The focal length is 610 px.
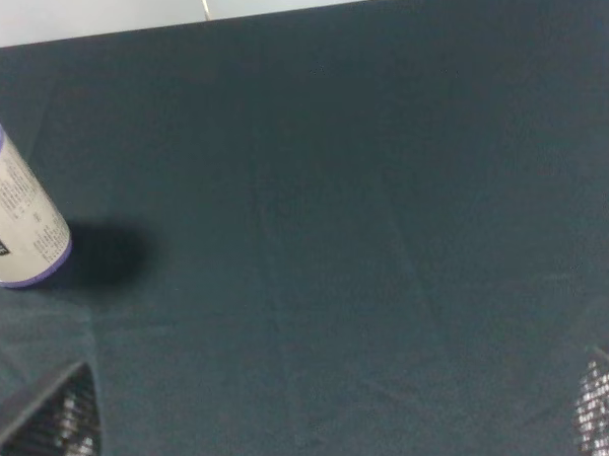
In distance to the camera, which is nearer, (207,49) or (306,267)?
(306,267)

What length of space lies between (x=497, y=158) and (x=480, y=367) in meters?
0.189

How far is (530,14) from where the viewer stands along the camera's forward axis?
0.624 m

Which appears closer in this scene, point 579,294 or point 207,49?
point 579,294

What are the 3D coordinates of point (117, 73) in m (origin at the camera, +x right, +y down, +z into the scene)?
(-0.186, -0.153, 0.611)

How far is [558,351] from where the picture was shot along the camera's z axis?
0.386 meters

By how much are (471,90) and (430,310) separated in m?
0.239

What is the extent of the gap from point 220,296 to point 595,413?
0.335 meters

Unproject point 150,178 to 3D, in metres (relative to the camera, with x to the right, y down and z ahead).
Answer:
(-0.128, -0.041, 0.511)

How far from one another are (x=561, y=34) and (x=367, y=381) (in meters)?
0.412

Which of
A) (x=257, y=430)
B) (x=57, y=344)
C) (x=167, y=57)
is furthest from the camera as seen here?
(x=167, y=57)

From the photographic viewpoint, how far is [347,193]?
485 millimetres

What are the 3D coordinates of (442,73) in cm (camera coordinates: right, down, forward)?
(12.9, -14.5, 57.5)

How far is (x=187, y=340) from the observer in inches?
16.10

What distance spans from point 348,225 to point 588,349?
0.594ft

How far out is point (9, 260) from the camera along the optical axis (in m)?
0.418

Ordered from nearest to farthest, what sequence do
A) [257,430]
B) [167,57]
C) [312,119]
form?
[257,430], [312,119], [167,57]

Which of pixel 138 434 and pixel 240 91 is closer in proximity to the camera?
pixel 138 434

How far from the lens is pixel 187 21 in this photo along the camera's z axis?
2.182 ft

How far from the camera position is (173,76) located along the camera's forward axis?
601mm

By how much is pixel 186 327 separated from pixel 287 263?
0.084 meters

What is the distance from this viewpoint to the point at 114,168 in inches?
20.54

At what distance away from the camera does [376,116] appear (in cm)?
54.3
